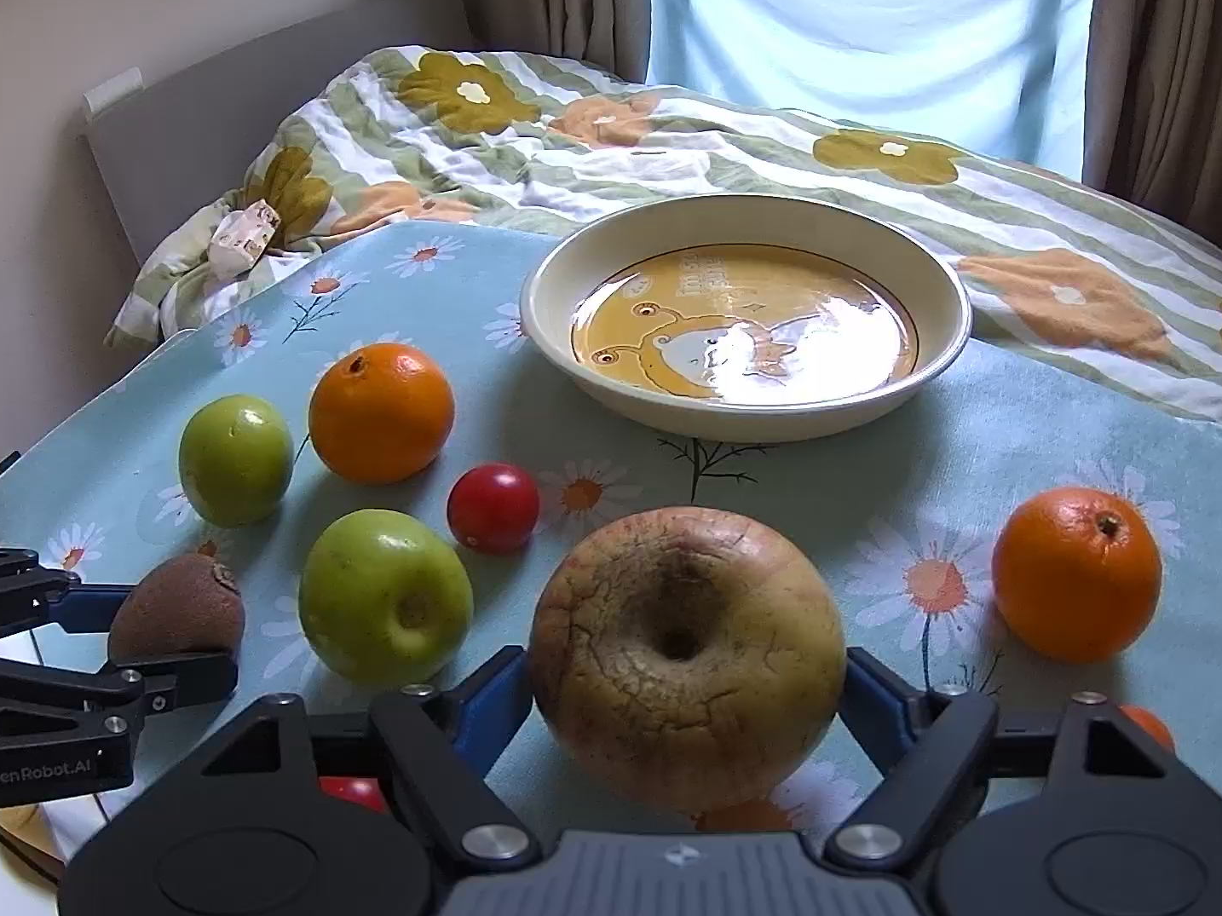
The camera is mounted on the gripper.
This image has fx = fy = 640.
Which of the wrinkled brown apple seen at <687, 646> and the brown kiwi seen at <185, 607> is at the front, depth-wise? I'd say the wrinkled brown apple.
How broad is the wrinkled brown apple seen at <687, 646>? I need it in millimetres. Maybe 61 millimetres.
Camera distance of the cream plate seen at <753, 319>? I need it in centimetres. 29.5 centimetres, roughly.
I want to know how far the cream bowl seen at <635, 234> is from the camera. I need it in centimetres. Maybe 32.8 centimetres.
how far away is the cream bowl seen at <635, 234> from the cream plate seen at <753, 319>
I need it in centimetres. approx 9.1 centimetres
